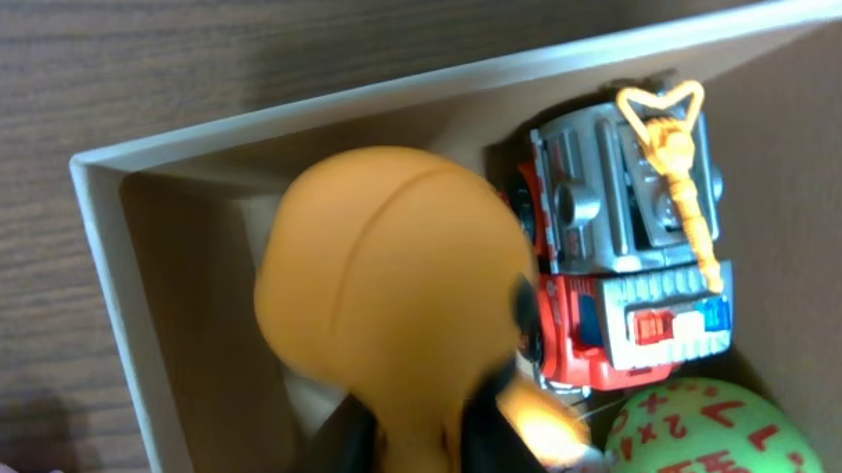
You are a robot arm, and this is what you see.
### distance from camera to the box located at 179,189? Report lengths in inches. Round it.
The camera sees the box at a depth of 5 inches.

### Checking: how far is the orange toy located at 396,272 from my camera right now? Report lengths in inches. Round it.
The distance between the lens and the orange toy located at 396,272 is 3 inches.

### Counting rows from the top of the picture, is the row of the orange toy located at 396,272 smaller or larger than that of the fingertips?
The row number is smaller for the orange toy located at 396,272.

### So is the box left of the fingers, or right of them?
The lateral correction needed for the box is to the left.

